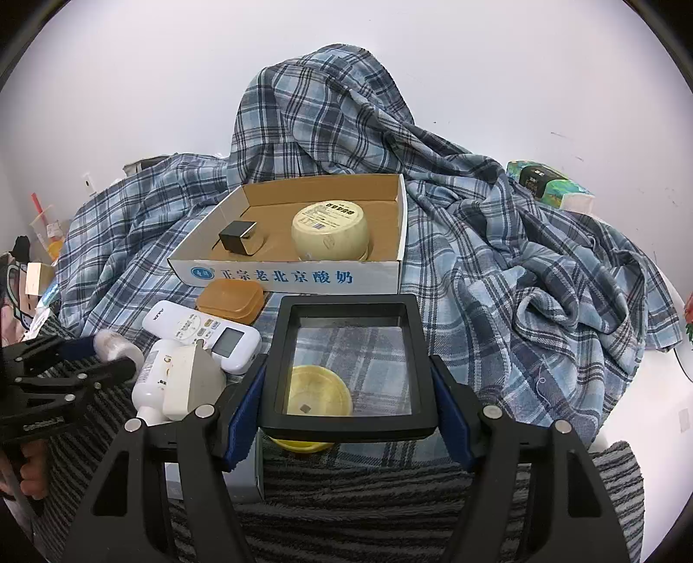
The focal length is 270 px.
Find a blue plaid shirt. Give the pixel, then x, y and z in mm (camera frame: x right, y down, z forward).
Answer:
[498,242], at (163, -49, 246)

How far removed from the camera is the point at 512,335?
6.60 inches

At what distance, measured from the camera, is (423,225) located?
0.906ft

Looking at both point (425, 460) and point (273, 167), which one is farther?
point (273, 167)

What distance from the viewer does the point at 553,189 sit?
0.883 feet

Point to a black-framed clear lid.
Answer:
(348, 367)

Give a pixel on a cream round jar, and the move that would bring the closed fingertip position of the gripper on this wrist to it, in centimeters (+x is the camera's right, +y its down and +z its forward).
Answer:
(331,231), offset (-1.3, -8.4, 8.7)

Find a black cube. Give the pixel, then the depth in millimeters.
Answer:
(237, 237), 271 millimeters

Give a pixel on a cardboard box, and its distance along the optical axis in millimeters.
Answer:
(294, 273), 217 millimeters

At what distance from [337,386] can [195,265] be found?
0.676 ft

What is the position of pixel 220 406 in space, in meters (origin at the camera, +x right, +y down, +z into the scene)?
(-0.041, 0.039, 0.075)

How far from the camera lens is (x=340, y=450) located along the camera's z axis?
0.135m

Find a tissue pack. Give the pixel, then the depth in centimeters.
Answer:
(547, 184), 27.8 centimeters

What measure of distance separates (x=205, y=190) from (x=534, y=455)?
0.511m

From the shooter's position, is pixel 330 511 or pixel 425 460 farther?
pixel 425 460

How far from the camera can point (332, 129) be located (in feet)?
0.961

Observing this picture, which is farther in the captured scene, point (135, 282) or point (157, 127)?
point (157, 127)

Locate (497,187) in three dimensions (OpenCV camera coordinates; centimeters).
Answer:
(15.4, -10.3, 22.4)

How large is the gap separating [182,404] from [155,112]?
68.3cm

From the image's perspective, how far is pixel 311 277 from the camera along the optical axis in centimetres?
21.8

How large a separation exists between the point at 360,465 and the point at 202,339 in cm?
14.9

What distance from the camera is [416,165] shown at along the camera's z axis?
0.314 metres

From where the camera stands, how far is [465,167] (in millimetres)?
290
